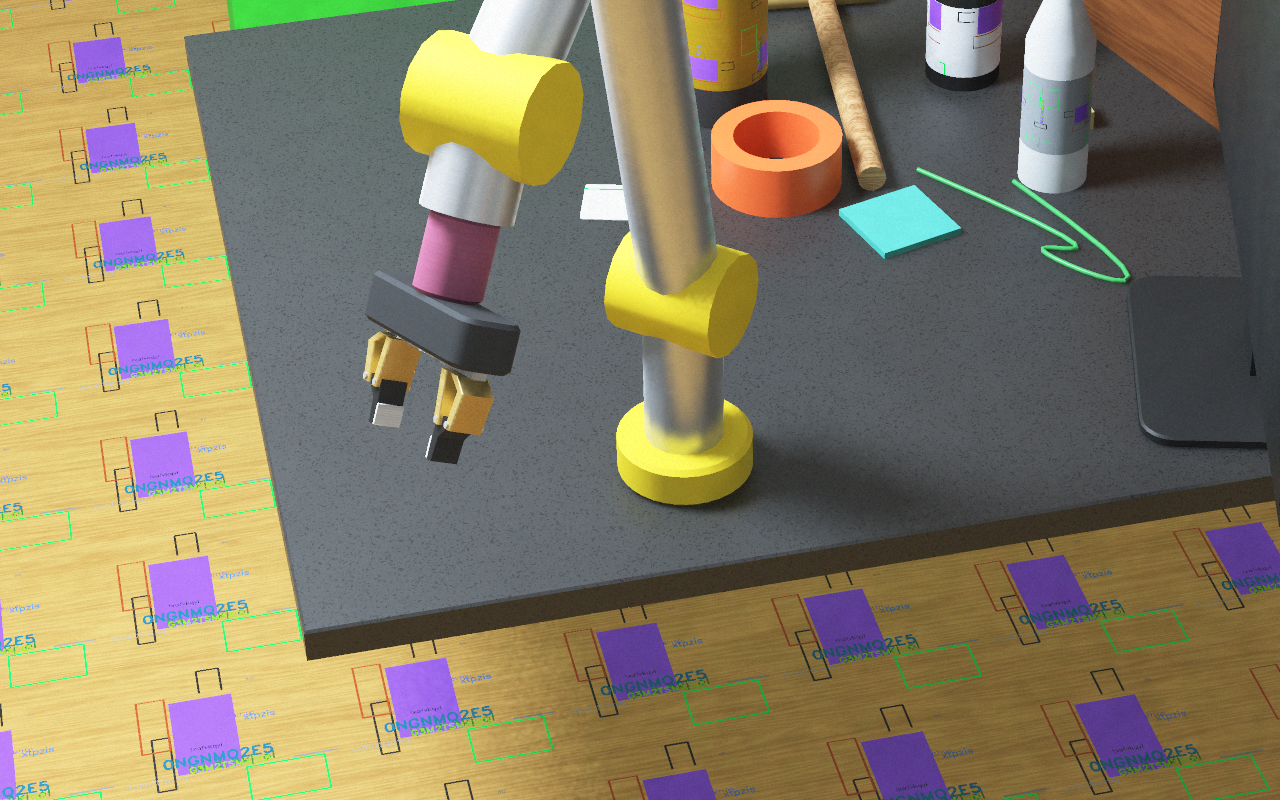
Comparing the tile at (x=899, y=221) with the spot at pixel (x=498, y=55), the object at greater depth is the tile at (x=899, y=221).
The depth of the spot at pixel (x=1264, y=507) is 347cm.
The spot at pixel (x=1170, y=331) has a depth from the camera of 250cm.
